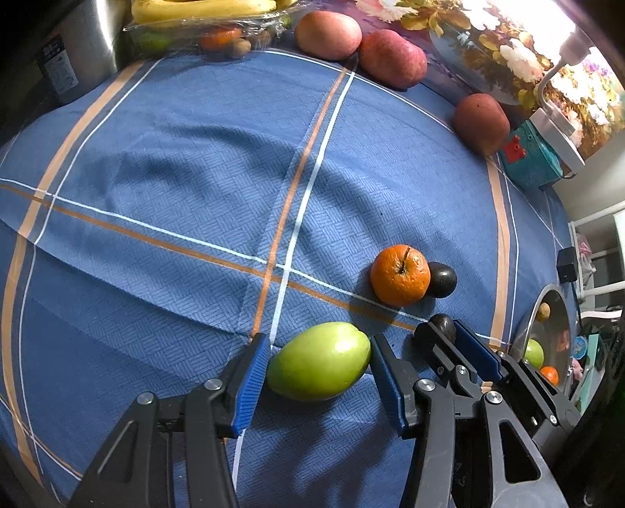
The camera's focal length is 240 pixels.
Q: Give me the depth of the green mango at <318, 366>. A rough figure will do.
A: 4 inches
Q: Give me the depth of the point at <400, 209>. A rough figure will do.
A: 6 inches
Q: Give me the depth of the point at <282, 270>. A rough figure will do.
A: 5 inches
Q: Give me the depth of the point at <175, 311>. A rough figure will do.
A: 5 inches
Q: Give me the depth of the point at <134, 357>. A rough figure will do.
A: 4 inches
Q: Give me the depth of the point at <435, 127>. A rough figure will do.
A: 8 inches
